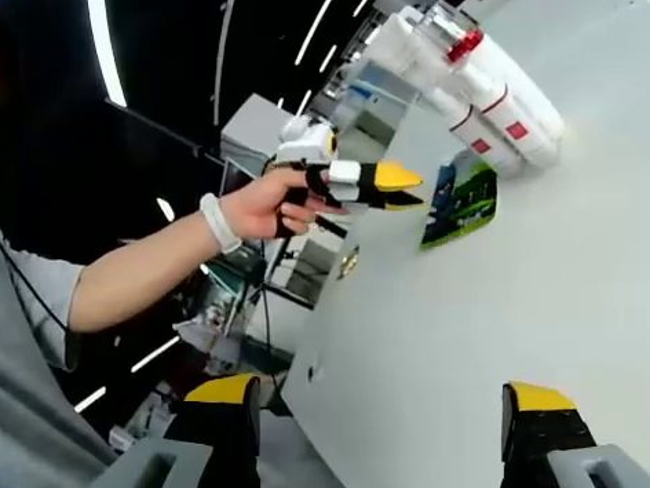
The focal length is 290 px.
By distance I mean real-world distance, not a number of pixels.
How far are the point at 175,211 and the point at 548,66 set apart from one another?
4334 mm

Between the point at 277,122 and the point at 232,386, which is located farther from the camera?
the point at 277,122

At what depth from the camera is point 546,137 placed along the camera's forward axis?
173 millimetres

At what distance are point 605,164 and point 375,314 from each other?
1.001ft

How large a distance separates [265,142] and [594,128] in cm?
443.1

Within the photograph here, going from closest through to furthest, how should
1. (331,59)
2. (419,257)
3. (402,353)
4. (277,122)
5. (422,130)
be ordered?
(402,353) → (419,257) → (422,130) → (277,122) → (331,59)

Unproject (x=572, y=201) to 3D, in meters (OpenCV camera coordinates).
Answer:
(0.175, -0.032, 0.152)

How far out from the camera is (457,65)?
17.6cm

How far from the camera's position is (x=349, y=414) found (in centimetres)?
29.1

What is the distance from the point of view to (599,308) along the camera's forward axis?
104 mm

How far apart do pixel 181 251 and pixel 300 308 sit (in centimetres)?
156.0

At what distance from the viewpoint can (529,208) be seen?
19.5 cm

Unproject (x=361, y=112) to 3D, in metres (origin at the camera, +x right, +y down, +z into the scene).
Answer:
(0.357, -1.450, 2.963)

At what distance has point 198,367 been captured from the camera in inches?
186.57

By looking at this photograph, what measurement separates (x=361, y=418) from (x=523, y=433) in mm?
248

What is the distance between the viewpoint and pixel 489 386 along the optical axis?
0.498ft

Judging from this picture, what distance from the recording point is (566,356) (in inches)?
4.38

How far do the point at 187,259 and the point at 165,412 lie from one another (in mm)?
5861

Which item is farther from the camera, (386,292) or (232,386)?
(386,292)

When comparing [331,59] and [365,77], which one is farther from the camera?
[331,59]

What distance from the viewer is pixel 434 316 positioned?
248 mm

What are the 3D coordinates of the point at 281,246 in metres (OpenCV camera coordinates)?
(-0.115, 0.005, 0.764)

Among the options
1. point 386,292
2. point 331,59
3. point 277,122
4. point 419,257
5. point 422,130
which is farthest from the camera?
point 331,59
